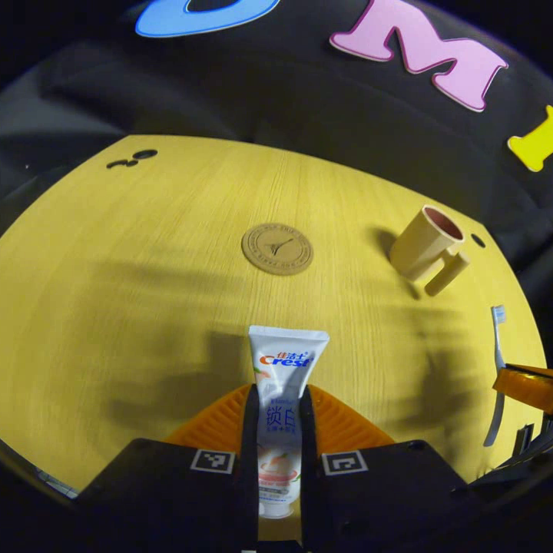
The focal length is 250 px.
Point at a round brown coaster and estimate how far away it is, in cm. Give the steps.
Position in the image: (277, 248)
Edges: (243, 249), (312, 249)
Apparent size = 312 - 243 = 69 px
Actual size ≈ 9.0 cm
Distance from the camera = focal length · actual size / apparent size = 250 · 9.0 / 69 = 32.6 cm
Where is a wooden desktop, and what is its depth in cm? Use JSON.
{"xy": [114, 292], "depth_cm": 20.8}
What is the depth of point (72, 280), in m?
0.198
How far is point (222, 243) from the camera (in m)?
0.287
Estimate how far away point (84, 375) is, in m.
0.149
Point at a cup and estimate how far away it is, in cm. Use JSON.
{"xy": [429, 246], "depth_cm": 27.7}
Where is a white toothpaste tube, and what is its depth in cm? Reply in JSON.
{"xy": [283, 369], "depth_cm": 12.3}
